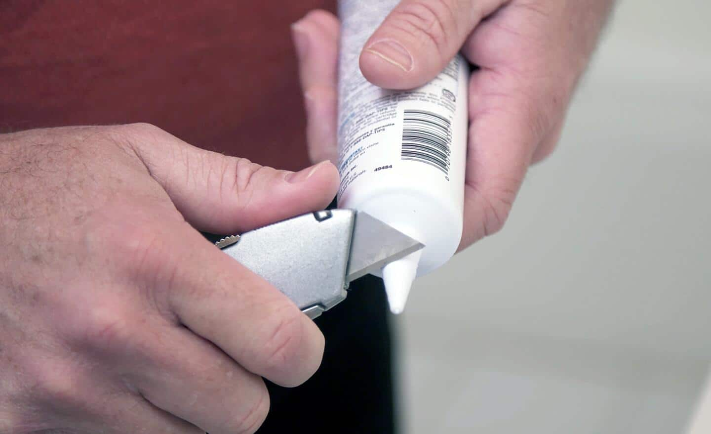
Prompt: I'd like the distance from the camera to the barcode.
A. 710 mm B. 1363 mm C. 370 mm
Response: C

Prompt: I'd like the distance from the camera to the white plastic nozzle.
A. 712 mm B. 359 mm
Response: B

Prompt: I'd like the distance from the camera to the spot at pixel 432,199.
A. 1790 mm B. 1046 mm C. 358 mm D. 612 mm
Response: C

Prompt: I'd like the distance from the camera to the spot at pixel 412,95.
A. 391 mm B. 1370 mm C. 732 mm
Response: A

Prompt: I'd like the distance from the camera to the spot at pixel 73,75.
A. 258 mm B. 432 mm
Response: B

Prompt: I'd like the distance from the camera to the spot at pixel 387,37.
A. 258 mm B. 400 mm C. 167 mm
Response: B

